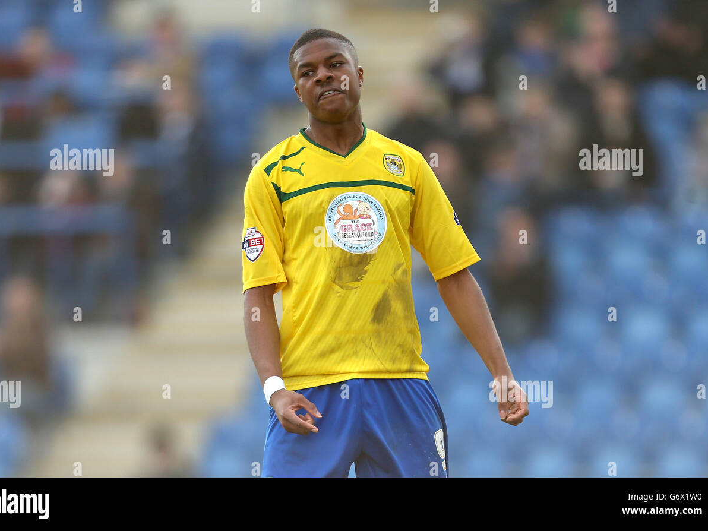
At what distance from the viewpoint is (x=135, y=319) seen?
1660cm

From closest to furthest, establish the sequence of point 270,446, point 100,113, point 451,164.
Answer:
point 270,446 → point 451,164 → point 100,113

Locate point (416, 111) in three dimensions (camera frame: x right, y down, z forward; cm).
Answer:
(48, -120, 1517)

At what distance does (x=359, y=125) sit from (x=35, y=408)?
9.95m

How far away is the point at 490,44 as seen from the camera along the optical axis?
1638 centimetres

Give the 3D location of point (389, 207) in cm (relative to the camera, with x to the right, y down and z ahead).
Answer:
(11, -17, 568)

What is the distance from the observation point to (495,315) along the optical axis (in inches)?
562

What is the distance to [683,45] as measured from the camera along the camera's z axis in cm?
1693

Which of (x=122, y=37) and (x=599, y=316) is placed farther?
(x=122, y=37)

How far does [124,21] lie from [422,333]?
7.97 metres

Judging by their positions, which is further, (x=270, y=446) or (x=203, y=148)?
(x=203, y=148)

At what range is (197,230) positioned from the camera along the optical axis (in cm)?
1757

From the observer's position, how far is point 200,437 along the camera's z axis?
15050 mm

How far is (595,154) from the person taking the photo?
15110 mm

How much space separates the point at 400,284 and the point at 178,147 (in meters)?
11.1

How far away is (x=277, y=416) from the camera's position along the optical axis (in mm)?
5441

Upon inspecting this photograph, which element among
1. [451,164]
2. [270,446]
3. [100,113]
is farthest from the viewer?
[100,113]

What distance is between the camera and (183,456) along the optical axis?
1424 centimetres

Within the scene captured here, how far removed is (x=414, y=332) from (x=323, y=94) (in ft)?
2.45

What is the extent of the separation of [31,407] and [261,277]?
10063mm

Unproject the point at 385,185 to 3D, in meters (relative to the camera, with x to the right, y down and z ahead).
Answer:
(0.09, -0.24, 5.70)
